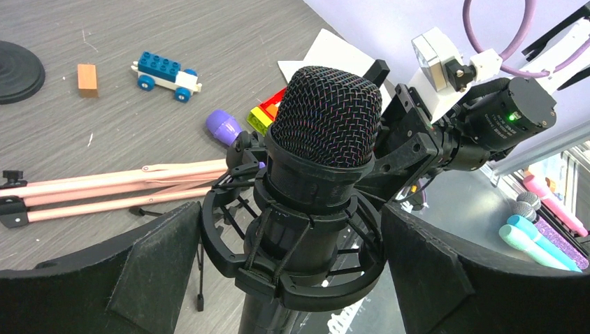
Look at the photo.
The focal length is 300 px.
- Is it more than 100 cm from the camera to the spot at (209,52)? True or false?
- False
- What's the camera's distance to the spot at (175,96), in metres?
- 0.558 m
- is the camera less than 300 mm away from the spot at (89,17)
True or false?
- False
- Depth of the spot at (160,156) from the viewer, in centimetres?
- 49.9 cm
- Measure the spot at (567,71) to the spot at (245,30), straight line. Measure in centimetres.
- 60.2 cm
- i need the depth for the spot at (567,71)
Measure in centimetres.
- 38.5 cm
